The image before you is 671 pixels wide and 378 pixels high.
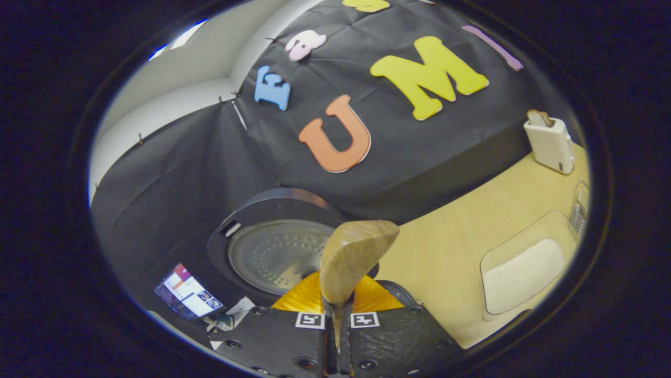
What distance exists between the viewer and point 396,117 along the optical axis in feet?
1.741

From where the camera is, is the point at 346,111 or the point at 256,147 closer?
the point at 346,111

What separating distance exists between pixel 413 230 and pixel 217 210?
933mm

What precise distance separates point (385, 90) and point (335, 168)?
0.444m

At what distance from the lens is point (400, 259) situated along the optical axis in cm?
47.6

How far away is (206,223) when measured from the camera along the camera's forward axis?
30.30 inches

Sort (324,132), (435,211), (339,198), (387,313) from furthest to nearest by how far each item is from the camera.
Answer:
(339,198)
(324,132)
(435,211)
(387,313)

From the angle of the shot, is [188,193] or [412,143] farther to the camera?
[188,193]

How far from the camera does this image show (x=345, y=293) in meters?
0.091

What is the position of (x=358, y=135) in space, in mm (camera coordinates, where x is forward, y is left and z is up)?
(644, -103, 316)

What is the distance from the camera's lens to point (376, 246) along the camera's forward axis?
0.088 metres

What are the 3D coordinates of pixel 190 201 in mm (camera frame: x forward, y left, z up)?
(735, 814, 21)

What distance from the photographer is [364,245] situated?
0.280 feet

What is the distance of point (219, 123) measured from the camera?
0.807 meters

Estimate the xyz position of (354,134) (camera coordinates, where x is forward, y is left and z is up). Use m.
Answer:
(0.649, -0.089, 0.326)

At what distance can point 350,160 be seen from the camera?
2.359 feet

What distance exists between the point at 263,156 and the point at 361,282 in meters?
0.969

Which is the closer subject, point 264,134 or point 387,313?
point 387,313

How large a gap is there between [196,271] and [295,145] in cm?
95.9

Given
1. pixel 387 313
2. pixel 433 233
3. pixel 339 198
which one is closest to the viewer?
pixel 387 313

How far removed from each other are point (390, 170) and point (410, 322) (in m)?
0.659

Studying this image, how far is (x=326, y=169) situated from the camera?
79.9 cm

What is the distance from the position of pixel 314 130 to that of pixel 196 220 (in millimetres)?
853
